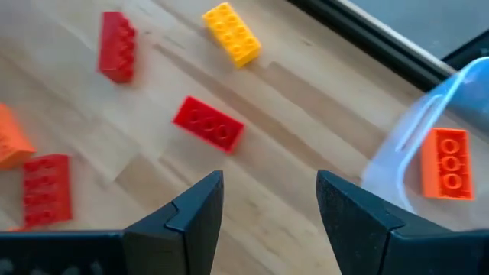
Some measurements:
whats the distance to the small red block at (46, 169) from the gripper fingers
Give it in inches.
approx. 9.4 inches
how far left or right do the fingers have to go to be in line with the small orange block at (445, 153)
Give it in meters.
right 0.173 meters
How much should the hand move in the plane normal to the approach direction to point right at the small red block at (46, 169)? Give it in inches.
left 8.0 inches / down 2.1 inches
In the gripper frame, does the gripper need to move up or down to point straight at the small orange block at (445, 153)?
down
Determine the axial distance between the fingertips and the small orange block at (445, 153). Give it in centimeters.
approx. 11.4 centimeters
